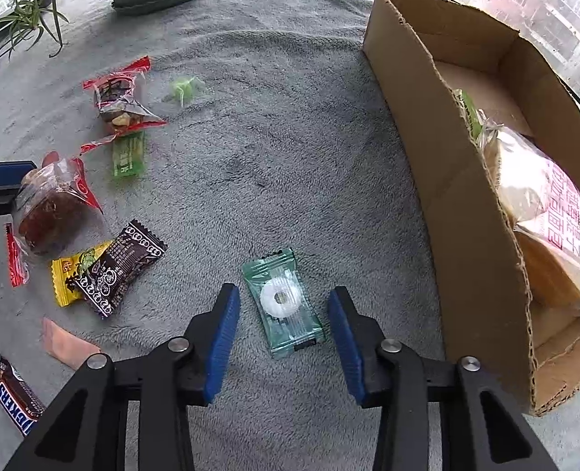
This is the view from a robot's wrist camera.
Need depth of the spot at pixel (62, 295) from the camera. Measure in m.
0.107 m.
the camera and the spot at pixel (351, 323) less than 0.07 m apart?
No.
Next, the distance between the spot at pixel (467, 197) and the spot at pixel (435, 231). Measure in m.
0.035 m.
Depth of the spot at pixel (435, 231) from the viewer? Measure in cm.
12.5 cm.
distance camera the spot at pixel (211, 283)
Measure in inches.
4.9 in.
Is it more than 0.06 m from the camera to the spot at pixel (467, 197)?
Yes.
